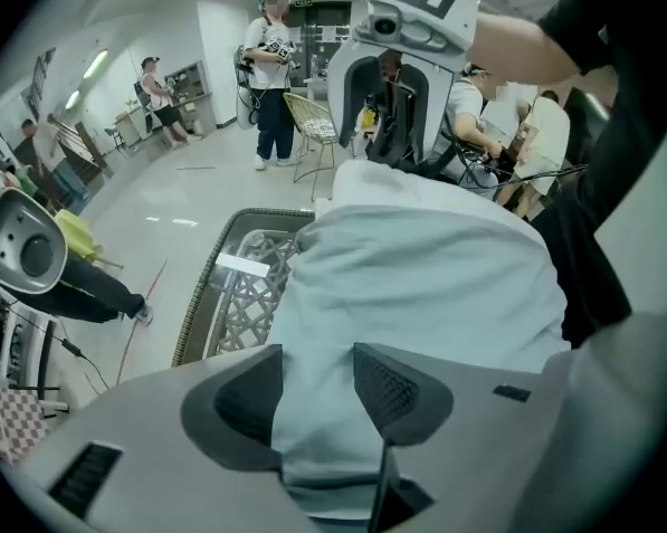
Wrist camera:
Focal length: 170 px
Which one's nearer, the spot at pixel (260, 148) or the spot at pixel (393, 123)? spot at pixel (393, 123)
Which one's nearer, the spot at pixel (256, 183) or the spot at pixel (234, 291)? spot at pixel (234, 291)
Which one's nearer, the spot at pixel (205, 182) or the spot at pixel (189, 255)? spot at pixel (189, 255)
